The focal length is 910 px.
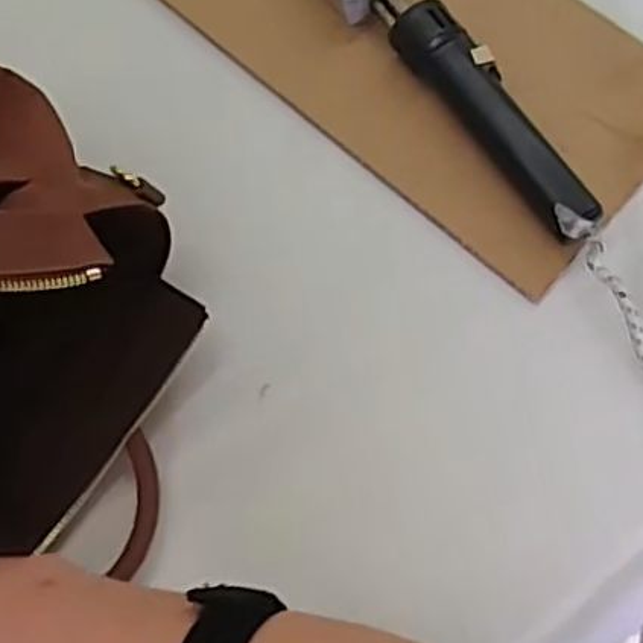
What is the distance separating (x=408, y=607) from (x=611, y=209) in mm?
248

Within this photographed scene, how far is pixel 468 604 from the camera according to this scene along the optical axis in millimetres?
453

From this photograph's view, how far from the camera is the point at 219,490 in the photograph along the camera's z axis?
0.449m

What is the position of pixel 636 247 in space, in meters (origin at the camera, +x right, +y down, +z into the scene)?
(0.176, -0.041, 0.497)

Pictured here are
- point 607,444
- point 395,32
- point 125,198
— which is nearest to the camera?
point 125,198

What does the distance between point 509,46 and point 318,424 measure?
0.278 m

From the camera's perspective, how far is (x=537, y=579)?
0.457m

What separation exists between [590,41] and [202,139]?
0.250 metres

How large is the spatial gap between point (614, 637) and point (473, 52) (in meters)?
0.317

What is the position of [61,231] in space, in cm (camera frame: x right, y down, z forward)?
(-10.5, -3.7, 37.5)

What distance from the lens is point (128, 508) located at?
429mm

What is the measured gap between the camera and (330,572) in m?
0.450

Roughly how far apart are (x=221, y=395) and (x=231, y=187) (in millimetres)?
117

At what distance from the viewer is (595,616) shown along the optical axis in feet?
1.487

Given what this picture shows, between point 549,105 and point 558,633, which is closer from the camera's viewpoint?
point 558,633

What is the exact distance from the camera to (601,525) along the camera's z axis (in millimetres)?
459

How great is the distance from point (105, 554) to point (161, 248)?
0.472 ft

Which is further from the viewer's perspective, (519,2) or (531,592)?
(519,2)

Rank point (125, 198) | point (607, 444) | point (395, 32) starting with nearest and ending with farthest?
point (125, 198) → point (607, 444) → point (395, 32)

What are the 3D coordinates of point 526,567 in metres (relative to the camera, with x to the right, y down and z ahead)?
(0.103, 0.123, 0.459)

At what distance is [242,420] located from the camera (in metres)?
0.458

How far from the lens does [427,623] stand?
448mm

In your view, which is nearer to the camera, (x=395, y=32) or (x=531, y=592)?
(x=531, y=592)
